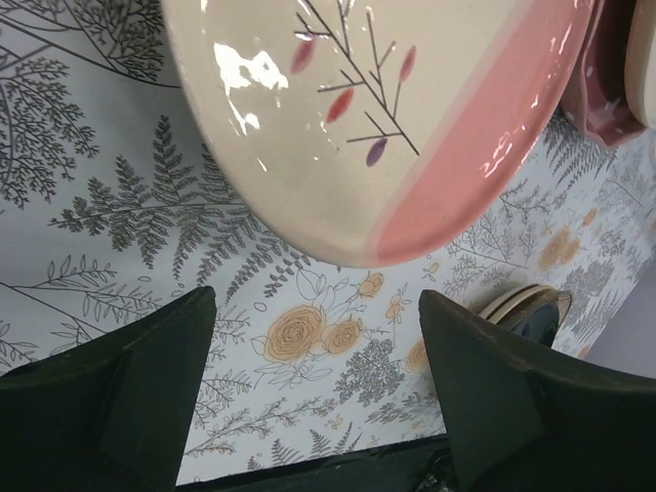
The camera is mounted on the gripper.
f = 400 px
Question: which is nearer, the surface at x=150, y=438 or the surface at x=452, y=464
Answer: surface at x=150, y=438

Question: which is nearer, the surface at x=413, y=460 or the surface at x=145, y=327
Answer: surface at x=145, y=327

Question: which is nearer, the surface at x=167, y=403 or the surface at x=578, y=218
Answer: surface at x=167, y=403

